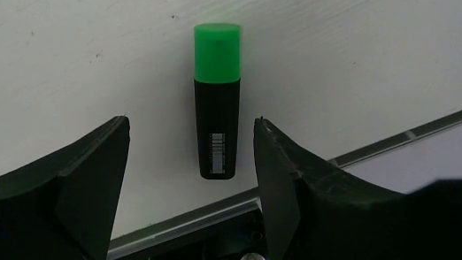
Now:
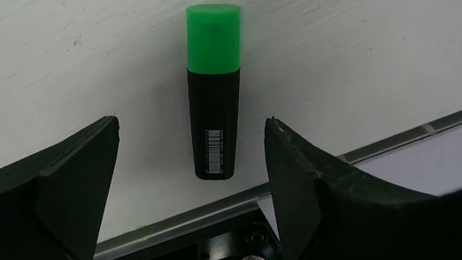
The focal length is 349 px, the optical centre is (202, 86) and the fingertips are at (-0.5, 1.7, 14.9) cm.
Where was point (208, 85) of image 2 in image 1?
[212, 93]
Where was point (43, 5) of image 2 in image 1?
[71, 23]
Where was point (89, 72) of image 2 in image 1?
[109, 81]
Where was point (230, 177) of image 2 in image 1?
[231, 177]
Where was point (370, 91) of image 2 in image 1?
[356, 100]
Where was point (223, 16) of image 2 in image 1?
[225, 34]
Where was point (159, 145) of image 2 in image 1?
[169, 148]
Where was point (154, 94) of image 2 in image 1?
[164, 101]
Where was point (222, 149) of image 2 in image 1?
[224, 150]
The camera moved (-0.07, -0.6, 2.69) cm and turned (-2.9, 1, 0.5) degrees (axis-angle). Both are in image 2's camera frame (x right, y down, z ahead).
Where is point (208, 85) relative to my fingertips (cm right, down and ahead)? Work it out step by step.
Same point in image 1: (212, 93)
Lens distortion: small
Without the rotation = (212, 93) rotated by (2.9, -1, -0.5) degrees = (206, 75)
Parallax in y = 75 - 85 = -10 px
Pixels from centre = 75 - 86 = -11 px
Depth = (focal length * move down - pixels from centre * move ahead) / parallax = (349 * (-0.6) - (-11) * 2.69) / (-10) = (-209.4 - (-29.59)) / (-10) = -179.81 / (-10) = 18.0 cm
Right of the camera = (x - centre x) * depth / focal length = (208 - 202) * 18.0 / 349 = 0.3 cm
Down from the camera = (y - centre y) * depth / focal length = (85 - 86) * 18.0 / 349 = -0.1 cm
Offset = (right, down, depth) - fingertips = (0.3, -0.1, 18.0) - (-0.5, 1.7, 14.9) = (0.8, -1.8, 3.1) cm
Between the fingers? no
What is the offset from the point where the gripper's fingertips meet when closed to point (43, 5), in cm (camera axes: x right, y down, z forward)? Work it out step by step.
Same point in image 1: (71, 23)
Lens distortion: small
Without the rotation = (71, 23) rotated by (2.9, -1, -0.5) degrees = (62, 5)
Parallax in x = 62 - 43 = 19 px
Pixels from centre = 62 - 202 = -140 px
Depth = (focal length * move right - pixels from centre * move ahead) / parallax = (349 * (-0.07) - (-140) * 2.69) / 19 = (-24.43 - (-376.6)) / 19 = 352.17 / 19 = 18.5 cm
Right of the camera = (x - centre x) * depth / focal length = (43 - 202) * 18.5 / 349 = -8.4 cm
Down from the camera = (y - centre y) * depth / focal length = (5 - 86) * 18.5 / 349 = -4.3 cm
Offset = (right, down, depth) - fingertips = (-8.4, -4.3, 18.5) - (-0.5, 1.7, 14.9) = (-7.9, -6.0, 3.6) cm
Between the fingers? no
